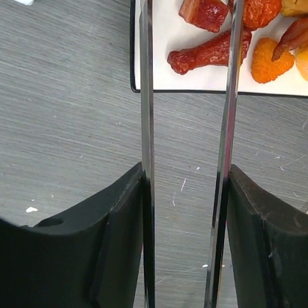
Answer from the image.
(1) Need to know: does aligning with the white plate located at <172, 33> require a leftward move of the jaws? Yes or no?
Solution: Yes
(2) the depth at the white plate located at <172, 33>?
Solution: Around 21 cm
